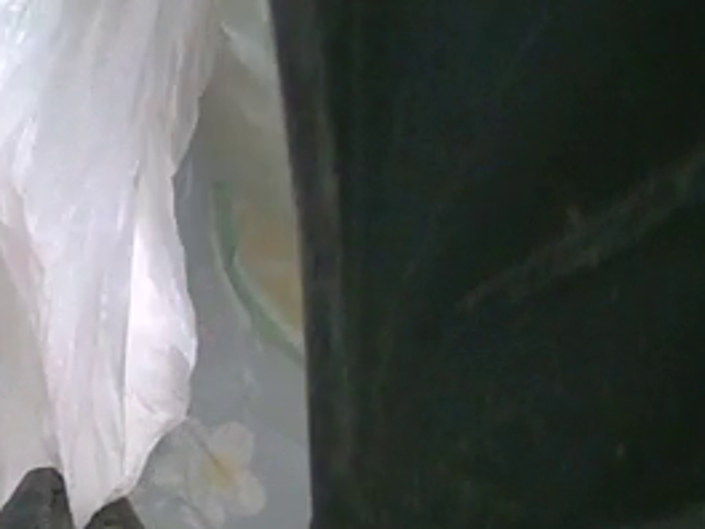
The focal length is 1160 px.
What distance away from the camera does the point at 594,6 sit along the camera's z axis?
8.4 cm

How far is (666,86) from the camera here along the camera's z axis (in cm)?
8.4

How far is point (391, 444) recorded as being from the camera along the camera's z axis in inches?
4.05

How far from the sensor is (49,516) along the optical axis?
11.9 cm

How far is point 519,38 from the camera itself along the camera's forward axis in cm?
8.7

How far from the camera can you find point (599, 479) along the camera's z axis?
0.095 metres

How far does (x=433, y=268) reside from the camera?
9.6cm
